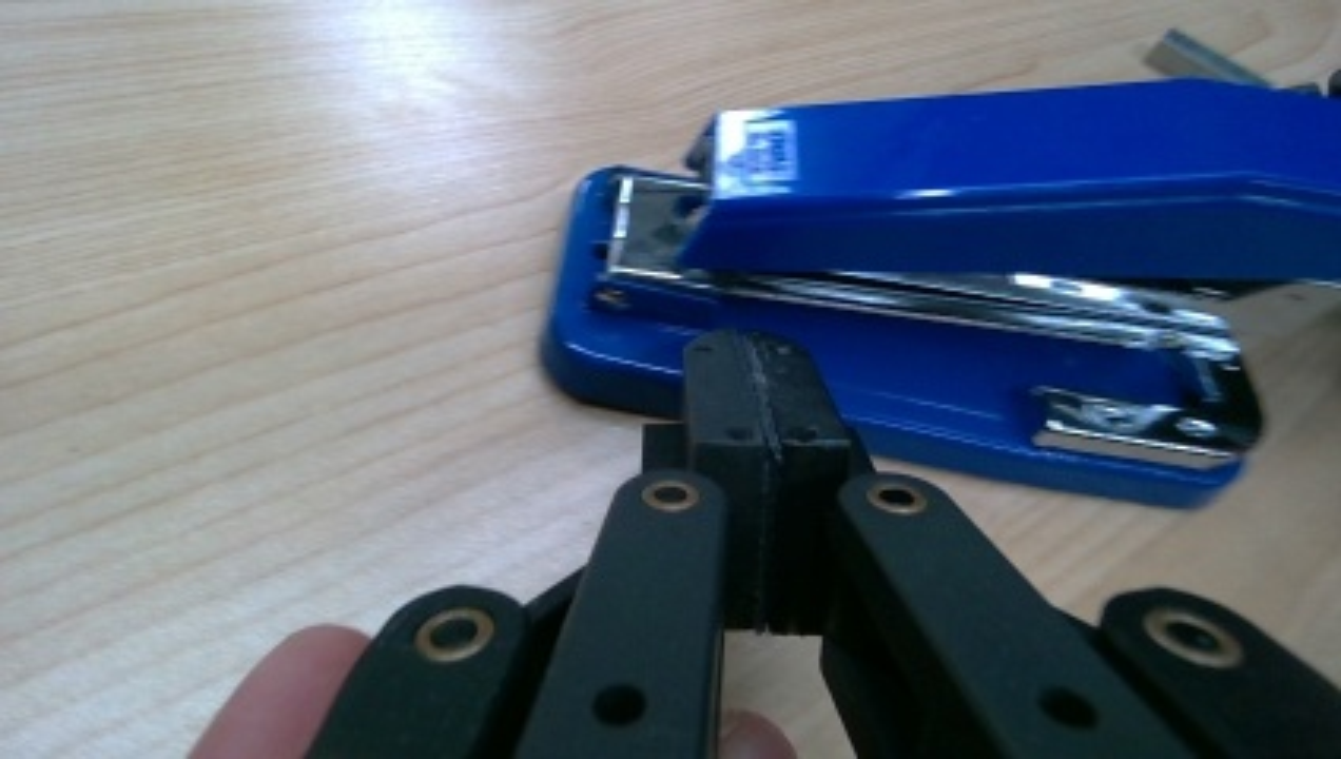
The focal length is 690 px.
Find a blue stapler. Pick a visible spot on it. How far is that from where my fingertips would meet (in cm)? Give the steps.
Where the fingertips would meet: pixel (729, 425), depth ≈ 11.4 cm
Blue stapler: pixel (918, 232), depth ≈ 9.8 cm
Ahead = object depth - fingertip depth = 9.8 - 11.4 = -1.6 cm
Right of the fingertips ≈ 2.6 cm
Down from the fingertips ≈ -2.9 cm
Total distance = sqrt(ahead^2 + right^2 + down^2) = sqrt((-1.6)^2 + 2.6^2 + (-2.9)^2) = 4.2 cm
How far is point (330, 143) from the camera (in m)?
0.139
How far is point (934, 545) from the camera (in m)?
0.061
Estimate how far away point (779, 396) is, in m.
0.082
